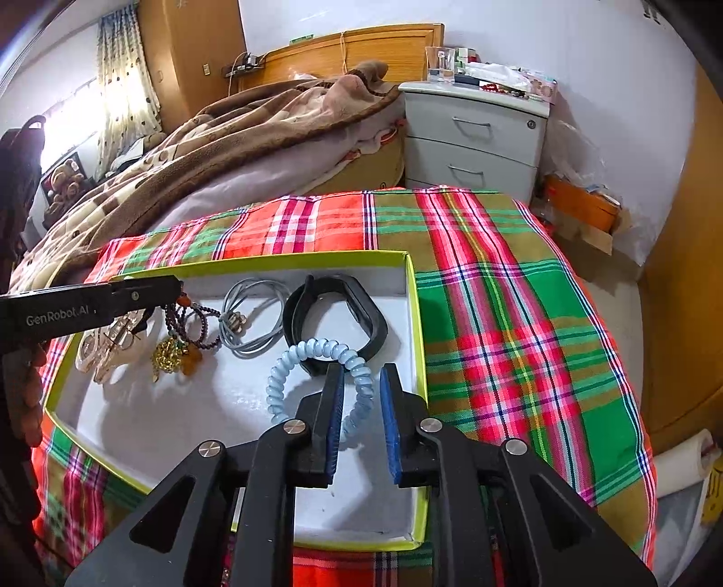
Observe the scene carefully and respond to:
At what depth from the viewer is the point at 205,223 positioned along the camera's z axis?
0.890ft

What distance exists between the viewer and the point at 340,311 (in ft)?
0.576

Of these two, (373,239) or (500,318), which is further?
(373,239)

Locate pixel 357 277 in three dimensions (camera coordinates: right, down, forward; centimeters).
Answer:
(-0.1, -1.6, 17.3)

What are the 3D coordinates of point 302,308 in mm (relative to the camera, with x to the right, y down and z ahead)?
(-34, 3, 166)

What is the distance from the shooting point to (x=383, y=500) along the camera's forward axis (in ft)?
0.335

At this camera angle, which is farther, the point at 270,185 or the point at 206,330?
the point at 270,185

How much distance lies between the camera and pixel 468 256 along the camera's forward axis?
19.3cm

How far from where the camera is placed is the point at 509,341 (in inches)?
5.82

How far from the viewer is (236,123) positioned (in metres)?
0.767

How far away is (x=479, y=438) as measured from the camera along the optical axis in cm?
11.6

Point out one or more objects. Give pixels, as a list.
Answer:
- pale blue coil bracelet (316, 362)

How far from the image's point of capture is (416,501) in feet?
0.261

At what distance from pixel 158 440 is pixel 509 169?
80.7 centimetres

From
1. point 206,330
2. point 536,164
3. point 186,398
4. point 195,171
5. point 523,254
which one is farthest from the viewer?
point 536,164

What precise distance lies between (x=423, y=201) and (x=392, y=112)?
24.63 inches

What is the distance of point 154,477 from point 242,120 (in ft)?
3.443

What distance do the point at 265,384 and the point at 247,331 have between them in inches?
1.66
